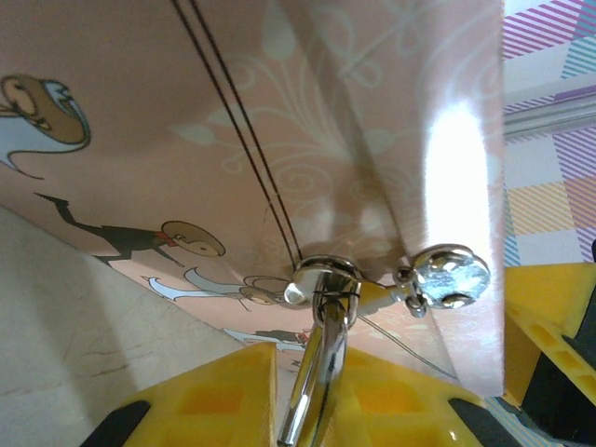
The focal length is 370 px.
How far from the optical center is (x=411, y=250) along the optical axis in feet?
0.22

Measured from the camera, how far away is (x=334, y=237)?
0.07 meters

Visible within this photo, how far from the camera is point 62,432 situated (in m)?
0.07

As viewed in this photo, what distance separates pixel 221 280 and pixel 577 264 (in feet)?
0.48

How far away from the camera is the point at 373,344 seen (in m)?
0.12

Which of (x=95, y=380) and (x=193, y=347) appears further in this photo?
(x=193, y=347)

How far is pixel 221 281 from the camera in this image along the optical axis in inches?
3.55

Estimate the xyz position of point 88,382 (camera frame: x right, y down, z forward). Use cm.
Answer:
(-4.6, 3.5, 8.1)

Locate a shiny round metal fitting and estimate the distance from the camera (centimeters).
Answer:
(452, 277), 6.7 centimeters

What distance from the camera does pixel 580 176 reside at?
2.027ft

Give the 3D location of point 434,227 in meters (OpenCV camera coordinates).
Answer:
(0.023, 0.000, 0.060)

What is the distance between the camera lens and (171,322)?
10.6 cm

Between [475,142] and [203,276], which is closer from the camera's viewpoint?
[475,142]

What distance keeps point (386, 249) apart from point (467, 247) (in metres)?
0.01

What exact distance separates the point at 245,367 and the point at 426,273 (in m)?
0.04

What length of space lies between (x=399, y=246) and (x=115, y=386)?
0.07m

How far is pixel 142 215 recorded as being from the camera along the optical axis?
0.225 feet

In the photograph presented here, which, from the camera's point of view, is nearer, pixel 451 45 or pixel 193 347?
pixel 451 45

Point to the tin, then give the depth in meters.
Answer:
(186,112), 0.047 meters
